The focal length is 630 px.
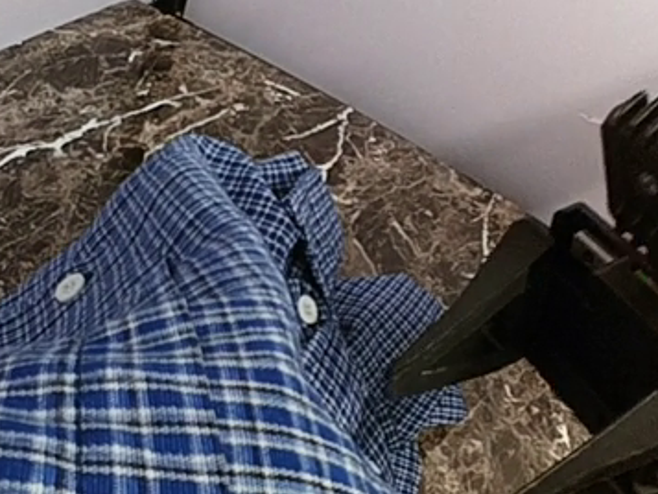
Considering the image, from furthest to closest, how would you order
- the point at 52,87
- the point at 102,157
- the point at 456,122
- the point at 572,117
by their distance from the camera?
the point at 456,122 > the point at 572,117 > the point at 52,87 > the point at 102,157

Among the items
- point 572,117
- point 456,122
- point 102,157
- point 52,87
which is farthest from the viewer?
point 456,122

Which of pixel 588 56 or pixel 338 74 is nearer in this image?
pixel 588 56

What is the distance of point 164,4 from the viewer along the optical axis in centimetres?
74.0

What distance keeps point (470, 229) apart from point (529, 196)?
150 millimetres

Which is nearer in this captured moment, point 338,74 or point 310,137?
point 310,137

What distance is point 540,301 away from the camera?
0.745 ft

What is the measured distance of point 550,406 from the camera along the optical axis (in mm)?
450

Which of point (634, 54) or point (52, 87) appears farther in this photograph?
point (634, 54)

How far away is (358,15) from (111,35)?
0.269 meters

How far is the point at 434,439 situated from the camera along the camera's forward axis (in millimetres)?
393

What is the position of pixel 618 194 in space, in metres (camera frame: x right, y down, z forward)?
(0.082, -0.015, 0.166)

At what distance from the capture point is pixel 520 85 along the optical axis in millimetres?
632

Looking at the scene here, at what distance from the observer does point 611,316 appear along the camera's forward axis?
188 millimetres

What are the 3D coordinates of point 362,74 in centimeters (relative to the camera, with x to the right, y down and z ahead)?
(4.0, -19.5, 70.5)

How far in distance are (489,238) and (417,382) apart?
0.382 meters

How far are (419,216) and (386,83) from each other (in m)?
0.208

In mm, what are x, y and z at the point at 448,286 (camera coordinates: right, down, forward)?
(97, 31, 505)

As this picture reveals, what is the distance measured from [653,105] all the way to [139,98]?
18.82 inches

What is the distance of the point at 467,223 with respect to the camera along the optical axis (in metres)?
0.581

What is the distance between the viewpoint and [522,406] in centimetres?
44.1

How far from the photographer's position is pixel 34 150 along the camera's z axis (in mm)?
446

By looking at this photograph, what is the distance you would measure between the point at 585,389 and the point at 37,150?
0.412 metres
